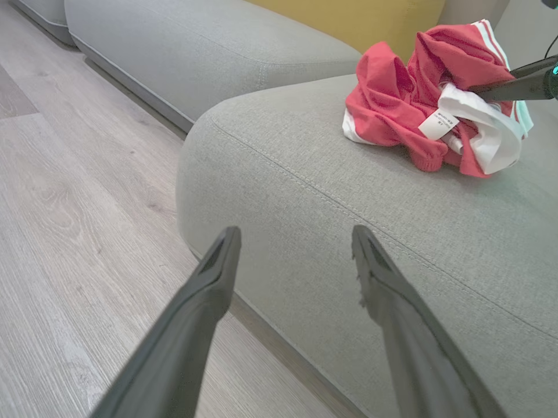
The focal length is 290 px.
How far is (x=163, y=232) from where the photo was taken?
2.139 ft

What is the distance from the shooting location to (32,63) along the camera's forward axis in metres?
1.179

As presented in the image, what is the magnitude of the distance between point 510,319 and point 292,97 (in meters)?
0.386

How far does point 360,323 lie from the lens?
295 millimetres

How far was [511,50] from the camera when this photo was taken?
101.1cm

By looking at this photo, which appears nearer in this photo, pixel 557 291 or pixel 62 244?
pixel 557 291

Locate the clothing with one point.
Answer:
(433, 104)

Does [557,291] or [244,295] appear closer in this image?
[557,291]

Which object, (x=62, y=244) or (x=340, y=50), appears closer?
(x=62, y=244)

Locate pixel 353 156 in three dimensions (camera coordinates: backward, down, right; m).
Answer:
(-0.330, -0.063, 0.088)

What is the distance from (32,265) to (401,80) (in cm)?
68.9

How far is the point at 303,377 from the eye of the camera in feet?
1.560

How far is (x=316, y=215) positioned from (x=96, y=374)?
1.352 ft

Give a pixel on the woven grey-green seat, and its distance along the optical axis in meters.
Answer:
[486, 244], 0.263 meters

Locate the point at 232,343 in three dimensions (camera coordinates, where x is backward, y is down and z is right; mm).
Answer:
(-499, 230, -79)

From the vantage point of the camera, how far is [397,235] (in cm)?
27.2

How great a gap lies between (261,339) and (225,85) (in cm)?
56.6

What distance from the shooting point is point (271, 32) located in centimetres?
78.0

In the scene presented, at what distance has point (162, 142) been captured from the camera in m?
0.915
